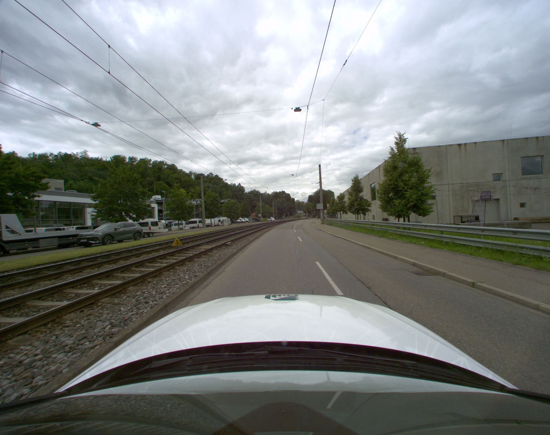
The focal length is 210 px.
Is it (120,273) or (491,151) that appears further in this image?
(491,151)

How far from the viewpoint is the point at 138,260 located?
26.7 feet

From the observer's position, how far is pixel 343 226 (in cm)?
2369

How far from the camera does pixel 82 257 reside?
905 centimetres

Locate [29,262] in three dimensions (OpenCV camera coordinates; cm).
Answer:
(-931, 169, 769)

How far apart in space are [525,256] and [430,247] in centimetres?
269

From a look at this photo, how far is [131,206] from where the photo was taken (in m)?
25.5

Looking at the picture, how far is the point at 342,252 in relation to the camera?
892 cm

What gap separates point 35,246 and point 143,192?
15560 millimetres

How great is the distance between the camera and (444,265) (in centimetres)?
585

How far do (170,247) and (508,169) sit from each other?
28205 millimetres

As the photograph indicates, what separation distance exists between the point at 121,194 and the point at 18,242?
42.9ft

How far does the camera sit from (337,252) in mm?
8898

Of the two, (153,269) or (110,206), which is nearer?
(153,269)

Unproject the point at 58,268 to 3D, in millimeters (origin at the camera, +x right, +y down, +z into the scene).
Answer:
(-7844, 1829, 7311)

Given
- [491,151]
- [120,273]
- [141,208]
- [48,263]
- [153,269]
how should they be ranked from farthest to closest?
1. [141,208]
2. [491,151]
3. [48,263]
4. [153,269]
5. [120,273]

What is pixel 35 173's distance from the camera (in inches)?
640

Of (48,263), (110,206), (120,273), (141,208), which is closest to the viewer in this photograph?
(120,273)

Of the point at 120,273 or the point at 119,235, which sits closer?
the point at 120,273

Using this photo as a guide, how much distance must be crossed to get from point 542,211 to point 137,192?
41643 millimetres

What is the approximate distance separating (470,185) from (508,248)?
17.3 meters

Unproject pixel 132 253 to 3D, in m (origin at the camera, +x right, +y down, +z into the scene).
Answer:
(-7.42, 1.86, 10.42)

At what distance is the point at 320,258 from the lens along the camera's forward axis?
7.69 meters
